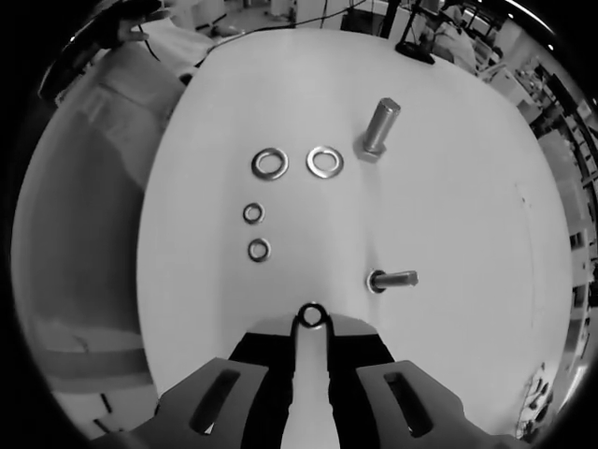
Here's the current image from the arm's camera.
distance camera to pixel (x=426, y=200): 17.5 cm
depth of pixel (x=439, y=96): 23.5 cm
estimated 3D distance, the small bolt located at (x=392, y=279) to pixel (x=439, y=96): 34.6 cm
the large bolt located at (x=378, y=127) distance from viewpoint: 14.4 cm
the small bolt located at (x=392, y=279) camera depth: 11.6 cm
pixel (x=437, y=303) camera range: 14.9 cm
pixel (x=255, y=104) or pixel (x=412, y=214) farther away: pixel (x=255, y=104)
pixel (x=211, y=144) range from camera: 18.4 cm
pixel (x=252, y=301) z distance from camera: 14.6 cm
